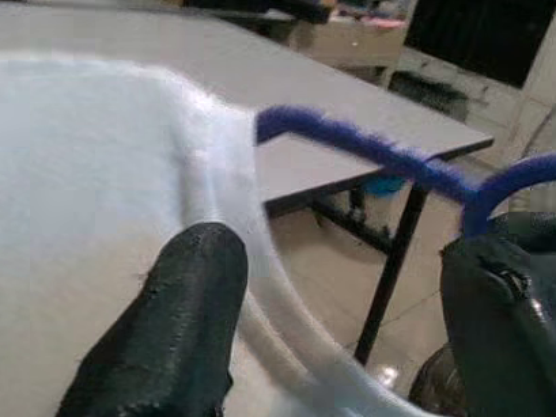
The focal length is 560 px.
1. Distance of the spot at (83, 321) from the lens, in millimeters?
110 millimeters
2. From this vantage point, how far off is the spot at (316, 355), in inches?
4.6 inches
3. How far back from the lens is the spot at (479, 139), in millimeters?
774 millimeters
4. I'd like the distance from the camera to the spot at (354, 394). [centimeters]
11.5 centimeters
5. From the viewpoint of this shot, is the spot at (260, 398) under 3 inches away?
no
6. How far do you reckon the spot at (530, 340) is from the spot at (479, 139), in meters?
0.761 meters
